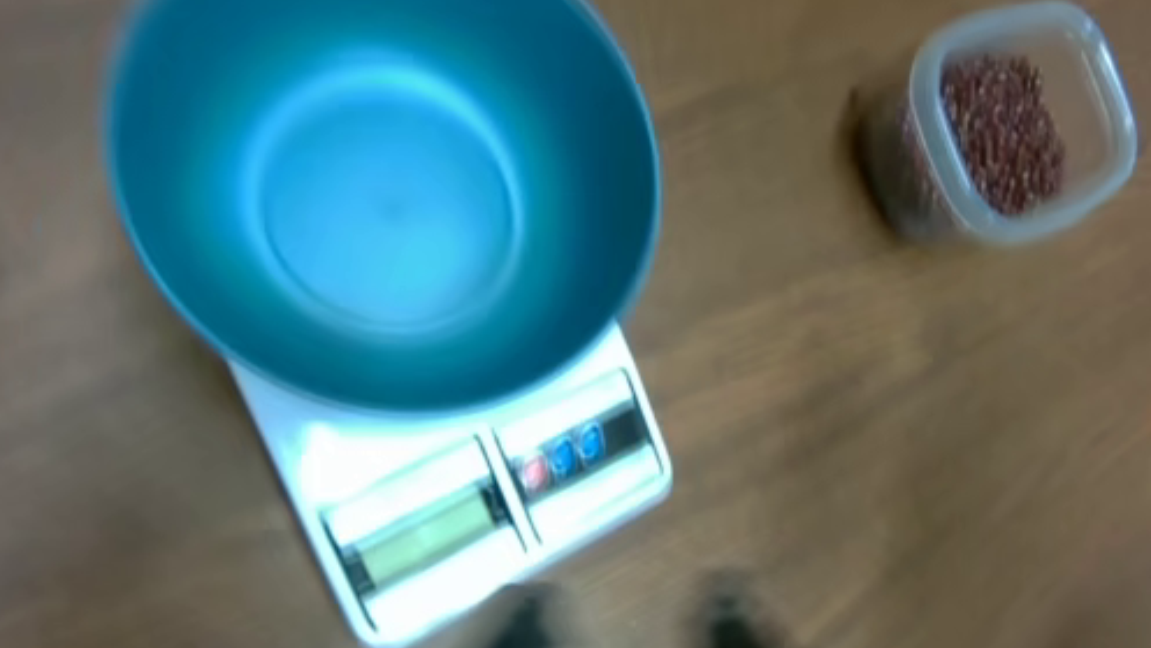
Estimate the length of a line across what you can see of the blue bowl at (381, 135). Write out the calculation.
Physical span ≈ 16.3 cm
Edge pixels: (112, 174), (657, 174)
Span in pixels = 657 - 112 = 545 px
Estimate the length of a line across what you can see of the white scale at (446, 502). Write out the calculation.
Physical span ≈ 15.0 cm
Edge pixels: (298, 513), (633, 362)
Span in pixels = √((633 - 298)² + (513 - 362)²) = 367 px
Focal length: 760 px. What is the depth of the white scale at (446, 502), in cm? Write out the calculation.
Distance from the camera = focal length × physical span / span in pixels = 760 × 15.0 / 367 = 31.1 cm
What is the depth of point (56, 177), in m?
0.278
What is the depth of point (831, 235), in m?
0.431
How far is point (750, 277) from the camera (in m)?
0.404
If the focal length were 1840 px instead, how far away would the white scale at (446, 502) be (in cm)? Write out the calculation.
Distance from the camera = focal length × physical span / span in pixels = 1840 × 15.0 / 367 = 75.2 cm
